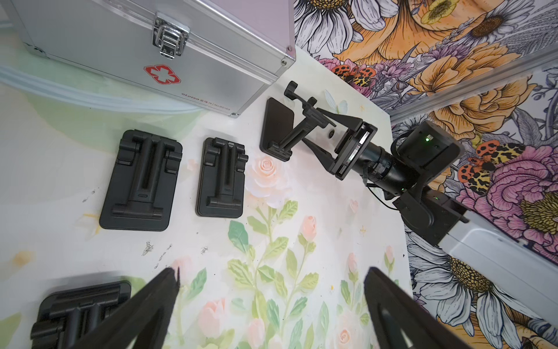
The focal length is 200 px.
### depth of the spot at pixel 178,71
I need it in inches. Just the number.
9.5

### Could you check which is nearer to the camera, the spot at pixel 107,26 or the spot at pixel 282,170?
spot at pixel 107,26

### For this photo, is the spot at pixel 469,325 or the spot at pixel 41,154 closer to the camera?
spot at pixel 41,154

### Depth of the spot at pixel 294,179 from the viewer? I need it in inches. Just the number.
16.4

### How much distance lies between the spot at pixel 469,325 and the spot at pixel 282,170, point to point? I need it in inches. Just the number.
27.6

